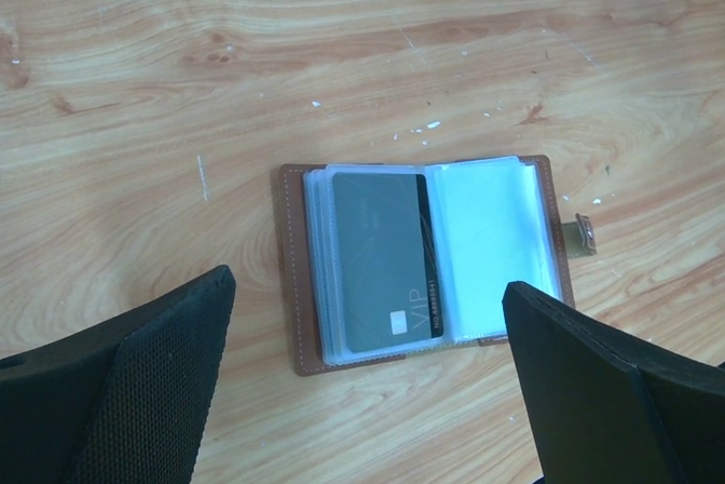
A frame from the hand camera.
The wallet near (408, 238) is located 9.3 centimeters from the end effector's fingertips.
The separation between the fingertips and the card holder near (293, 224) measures 9.1 centimeters.
